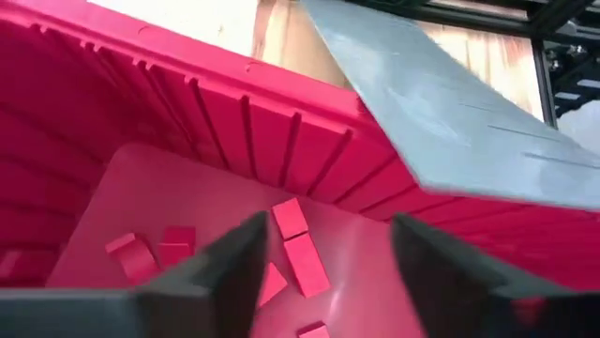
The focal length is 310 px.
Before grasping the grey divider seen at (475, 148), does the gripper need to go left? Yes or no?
no

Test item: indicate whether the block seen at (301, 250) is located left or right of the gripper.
left

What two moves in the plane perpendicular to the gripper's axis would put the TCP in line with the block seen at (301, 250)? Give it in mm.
12 millimeters to the left / 132 millimeters down

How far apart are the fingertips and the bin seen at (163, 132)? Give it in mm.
around 232 millimeters

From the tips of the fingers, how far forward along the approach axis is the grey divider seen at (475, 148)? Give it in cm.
around 6.0 centimeters

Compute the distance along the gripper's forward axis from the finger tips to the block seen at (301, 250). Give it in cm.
around 17.7 centimeters

